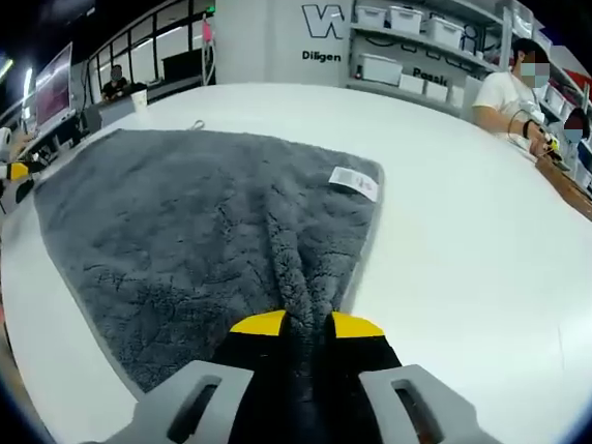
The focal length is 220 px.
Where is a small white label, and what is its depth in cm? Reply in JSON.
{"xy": [345, 177], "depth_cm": 22.6}
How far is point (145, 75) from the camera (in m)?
3.054
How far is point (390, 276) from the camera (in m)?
0.148
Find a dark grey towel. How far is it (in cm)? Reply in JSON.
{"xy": [181, 234], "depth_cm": 16.9}
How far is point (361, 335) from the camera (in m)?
0.083
